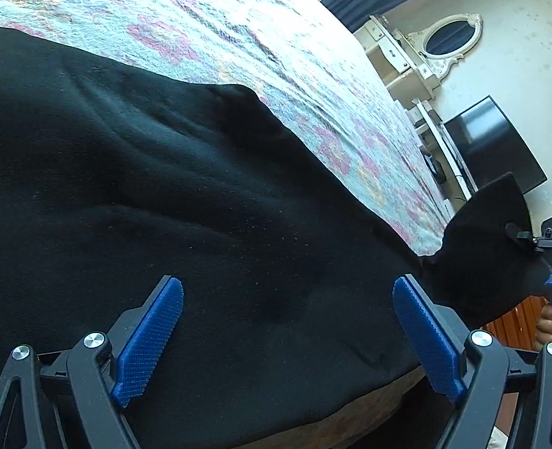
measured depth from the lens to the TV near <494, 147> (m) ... 1.6
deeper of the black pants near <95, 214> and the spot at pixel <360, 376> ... spot at pixel <360, 376>
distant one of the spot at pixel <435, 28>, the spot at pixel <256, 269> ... spot at pixel <435, 28>
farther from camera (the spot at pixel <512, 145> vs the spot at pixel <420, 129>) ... spot at pixel <420, 129>
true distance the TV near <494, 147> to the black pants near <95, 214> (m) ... 2.2
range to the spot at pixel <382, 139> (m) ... 0.6
